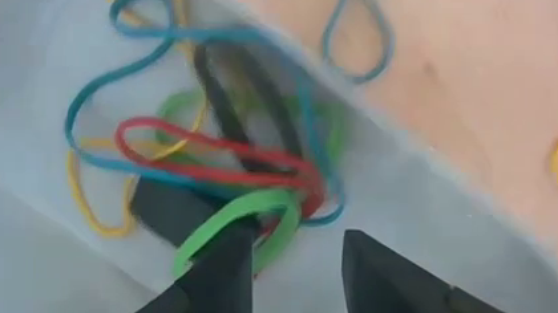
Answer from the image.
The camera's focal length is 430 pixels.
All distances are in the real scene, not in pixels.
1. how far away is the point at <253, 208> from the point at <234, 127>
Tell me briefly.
Around 33 mm, point to point.
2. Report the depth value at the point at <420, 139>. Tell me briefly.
Roughly 158 mm.
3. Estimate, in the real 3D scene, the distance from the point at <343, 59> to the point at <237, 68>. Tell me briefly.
~38 mm
